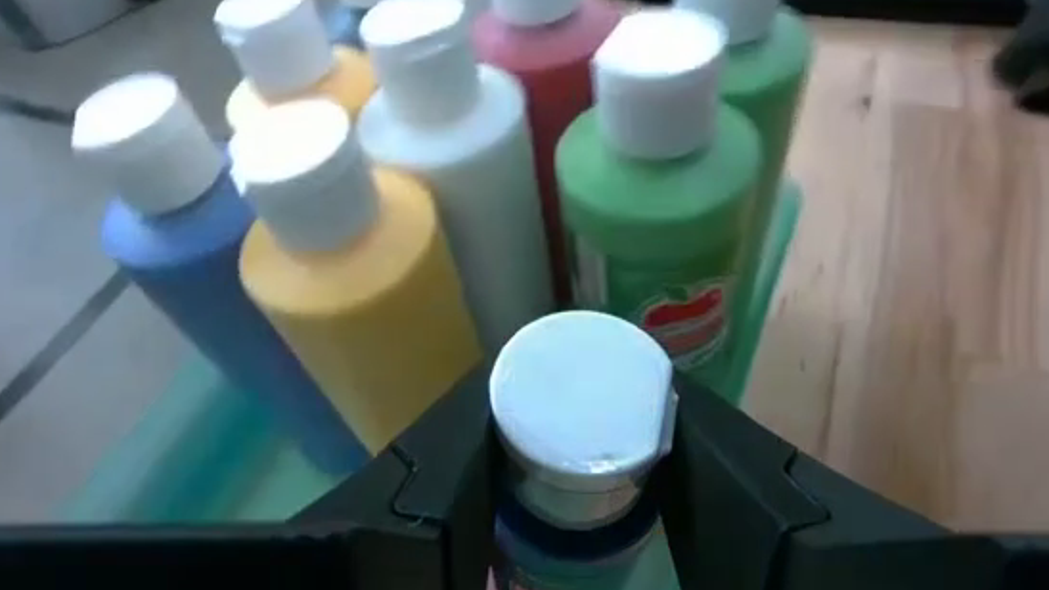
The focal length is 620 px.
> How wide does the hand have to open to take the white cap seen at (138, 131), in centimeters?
2.4 cm
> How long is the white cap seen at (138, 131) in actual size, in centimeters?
3.3 cm
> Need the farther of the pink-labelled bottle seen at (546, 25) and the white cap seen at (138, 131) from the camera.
The pink-labelled bottle
